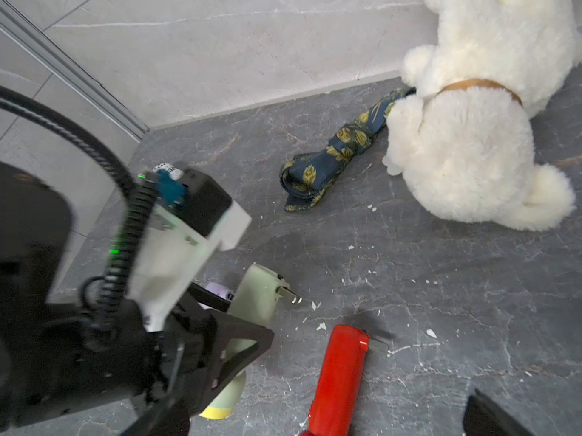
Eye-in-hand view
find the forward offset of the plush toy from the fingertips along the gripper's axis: 212 millimetres
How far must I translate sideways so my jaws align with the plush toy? right: 131 millimetres
